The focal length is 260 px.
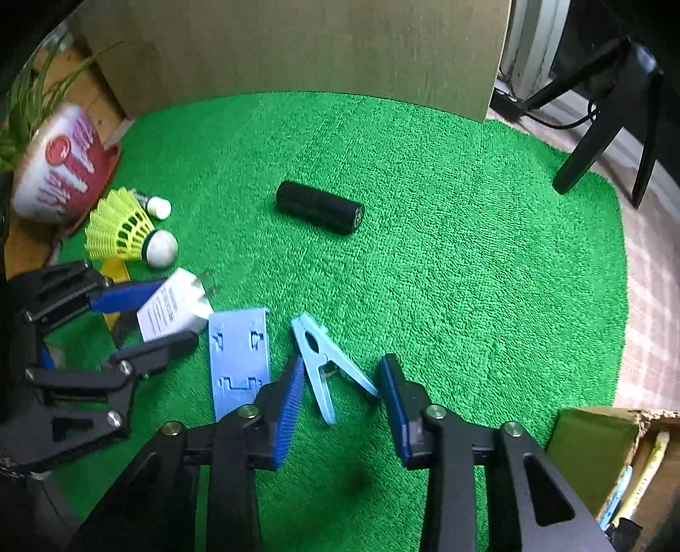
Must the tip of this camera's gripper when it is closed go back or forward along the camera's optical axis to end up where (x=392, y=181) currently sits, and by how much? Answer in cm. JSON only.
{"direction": "forward", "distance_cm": 2.6}

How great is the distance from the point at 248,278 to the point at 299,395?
0.258 feet

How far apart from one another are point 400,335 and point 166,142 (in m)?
0.314

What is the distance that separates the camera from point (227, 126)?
20.0 centimetres

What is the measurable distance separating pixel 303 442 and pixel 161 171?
272mm

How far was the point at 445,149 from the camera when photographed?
157 mm

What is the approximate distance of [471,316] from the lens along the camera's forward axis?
12.7 centimetres

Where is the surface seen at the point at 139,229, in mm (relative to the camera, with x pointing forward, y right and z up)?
(143, -144, 44)

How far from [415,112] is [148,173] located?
27.1cm

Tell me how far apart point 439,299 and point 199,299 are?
13.6cm

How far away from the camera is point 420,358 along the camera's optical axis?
12.6 centimetres

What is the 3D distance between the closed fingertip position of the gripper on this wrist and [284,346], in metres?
0.033

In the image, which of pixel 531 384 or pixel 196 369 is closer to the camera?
pixel 531 384

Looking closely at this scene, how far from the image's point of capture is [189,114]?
22.5 centimetres

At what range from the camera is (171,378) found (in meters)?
0.142

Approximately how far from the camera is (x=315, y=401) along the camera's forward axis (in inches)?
5.01

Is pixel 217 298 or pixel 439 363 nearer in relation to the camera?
pixel 439 363

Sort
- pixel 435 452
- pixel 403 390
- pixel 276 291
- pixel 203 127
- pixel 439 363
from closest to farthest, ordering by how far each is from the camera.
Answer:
pixel 435 452 → pixel 403 390 → pixel 439 363 → pixel 276 291 → pixel 203 127

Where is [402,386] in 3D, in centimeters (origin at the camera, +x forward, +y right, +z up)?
(9.4, 2.4, -3.6)

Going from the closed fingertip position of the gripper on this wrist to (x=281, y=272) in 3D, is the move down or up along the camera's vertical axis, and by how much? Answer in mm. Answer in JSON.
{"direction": "up", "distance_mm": 48}

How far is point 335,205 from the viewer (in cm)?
14.0

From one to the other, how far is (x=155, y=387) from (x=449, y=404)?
18.8 centimetres

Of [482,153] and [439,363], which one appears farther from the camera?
[482,153]

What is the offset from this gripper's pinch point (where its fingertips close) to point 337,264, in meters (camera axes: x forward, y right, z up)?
(0.016, -0.003, 0.052)

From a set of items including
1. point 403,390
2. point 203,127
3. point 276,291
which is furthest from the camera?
point 203,127

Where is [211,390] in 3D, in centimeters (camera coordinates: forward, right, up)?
(13.7, -7.8, -6.0)

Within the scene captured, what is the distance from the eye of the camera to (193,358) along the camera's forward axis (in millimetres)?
143
